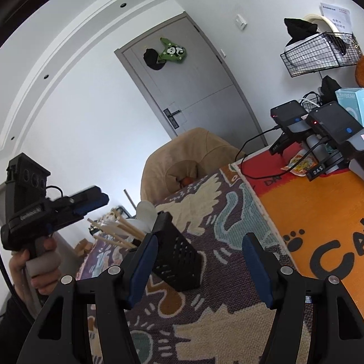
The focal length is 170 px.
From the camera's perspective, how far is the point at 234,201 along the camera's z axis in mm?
388

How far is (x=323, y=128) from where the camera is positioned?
0.638 ft

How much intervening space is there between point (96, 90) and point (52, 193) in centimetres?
168.9

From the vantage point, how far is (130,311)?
265mm

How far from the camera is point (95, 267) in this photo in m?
0.52

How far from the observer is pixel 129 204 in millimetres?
2145

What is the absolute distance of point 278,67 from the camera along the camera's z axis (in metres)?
0.66

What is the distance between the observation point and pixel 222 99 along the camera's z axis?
1583 mm

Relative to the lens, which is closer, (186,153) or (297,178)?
(297,178)

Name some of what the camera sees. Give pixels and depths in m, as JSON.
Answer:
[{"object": "patterned mat", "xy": [225, 322], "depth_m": 0.164}, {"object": "black perforated holder", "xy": [178, 252], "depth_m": 0.246}]

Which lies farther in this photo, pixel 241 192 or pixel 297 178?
pixel 241 192

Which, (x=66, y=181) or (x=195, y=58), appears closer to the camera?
(x=195, y=58)

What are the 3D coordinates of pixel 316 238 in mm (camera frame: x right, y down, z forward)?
(197, 83, 188)

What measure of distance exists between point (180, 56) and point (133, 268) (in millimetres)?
1774

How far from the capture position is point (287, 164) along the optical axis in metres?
0.39

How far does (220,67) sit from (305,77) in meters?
1.18

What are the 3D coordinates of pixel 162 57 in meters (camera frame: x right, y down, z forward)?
(-0.223, -1.207, 1.345)

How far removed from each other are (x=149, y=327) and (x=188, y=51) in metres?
1.97
